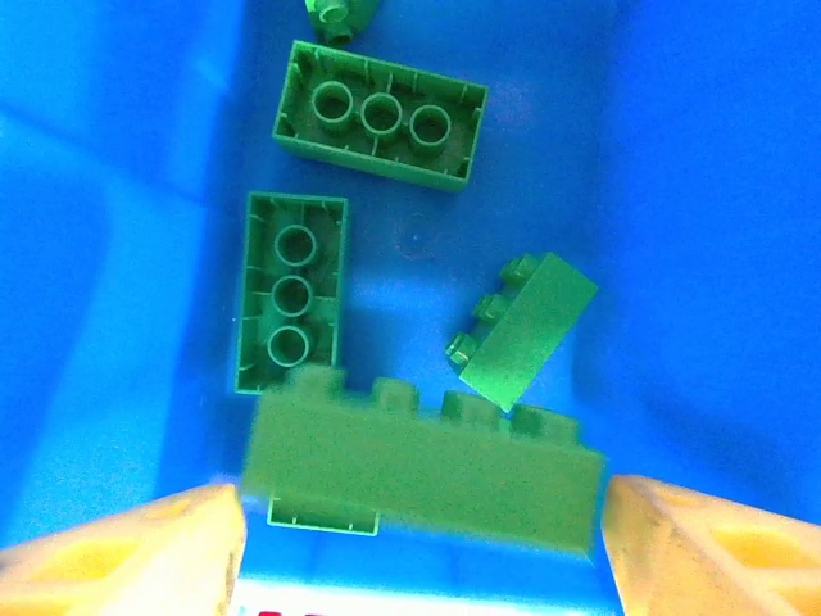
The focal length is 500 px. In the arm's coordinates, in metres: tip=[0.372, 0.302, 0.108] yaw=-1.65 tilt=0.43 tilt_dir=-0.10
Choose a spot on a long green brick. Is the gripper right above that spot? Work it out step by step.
Long green brick: at (423, 469)
Going straight down, the gripper lands at: (423, 504)
Error right in the image: about 0.000 m
Error up in the image: about 0.012 m
Image right, in the arm's axes = (cos(yaw), sin(yaw)) = (cos(-1.65), sin(-1.65)) = (-0.079, -0.997)
Image up, in the arm's axes = (-sin(yaw), cos(yaw)) = (0.997, -0.079)
Move = error right * image right + error up * image up = 0.000 * (-0.079, -0.997) + 0.012 * (0.997, -0.079) = (0.012, -0.001) m
New position = tip + move = (0.372, 0.302) + (0.012, -0.001) = (0.384, 0.301) m
Length of the move = sqrt(0.012^2 + (-0.001)^2) = 0.012 m
Lined up (within 0.02 m)? 0.012 < 0.02, so yes
